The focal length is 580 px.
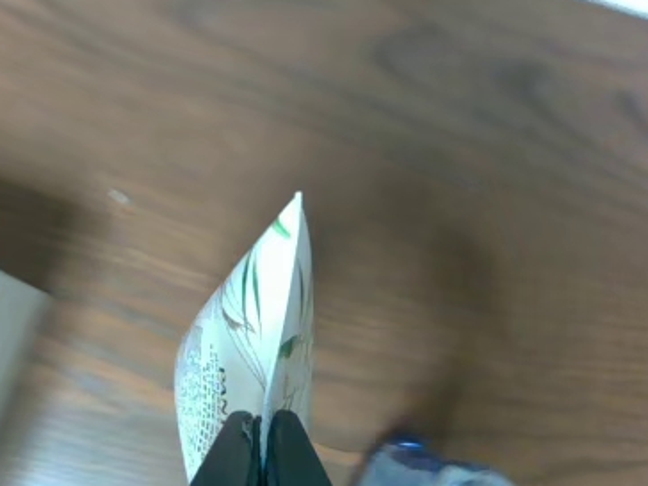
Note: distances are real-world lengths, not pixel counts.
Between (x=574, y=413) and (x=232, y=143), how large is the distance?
0.26 meters

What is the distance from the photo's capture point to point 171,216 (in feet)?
1.08

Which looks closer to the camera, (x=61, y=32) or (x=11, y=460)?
(x=11, y=460)

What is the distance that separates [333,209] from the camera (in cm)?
35.2

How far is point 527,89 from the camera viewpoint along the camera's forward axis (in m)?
0.40

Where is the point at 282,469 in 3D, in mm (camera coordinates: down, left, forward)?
(28, 5, 71)

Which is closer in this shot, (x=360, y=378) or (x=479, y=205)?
(x=360, y=378)

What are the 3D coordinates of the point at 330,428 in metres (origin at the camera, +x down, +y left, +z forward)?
(0.103, -0.003, 0.324)

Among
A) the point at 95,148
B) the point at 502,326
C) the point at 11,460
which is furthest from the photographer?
the point at 502,326

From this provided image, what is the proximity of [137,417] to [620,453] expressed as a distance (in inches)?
10.99

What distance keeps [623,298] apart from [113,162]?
32.3cm

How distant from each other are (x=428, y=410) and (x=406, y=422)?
0.01 metres

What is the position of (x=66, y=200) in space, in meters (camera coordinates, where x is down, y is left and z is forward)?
(-0.025, 0.149, 0.319)

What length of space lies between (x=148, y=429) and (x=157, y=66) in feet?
0.71

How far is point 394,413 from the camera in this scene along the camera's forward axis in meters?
0.33

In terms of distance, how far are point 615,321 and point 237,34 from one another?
0.963 feet

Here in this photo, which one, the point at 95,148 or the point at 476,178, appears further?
the point at 476,178

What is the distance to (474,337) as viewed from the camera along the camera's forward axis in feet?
1.16

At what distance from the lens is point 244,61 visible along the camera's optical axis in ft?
1.18

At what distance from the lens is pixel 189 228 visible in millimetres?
331

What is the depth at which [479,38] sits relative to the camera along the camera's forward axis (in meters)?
0.40

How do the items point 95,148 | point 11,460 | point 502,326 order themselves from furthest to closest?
point 502,326, point 95,148, point 11,460

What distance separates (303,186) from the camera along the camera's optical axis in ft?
1.15
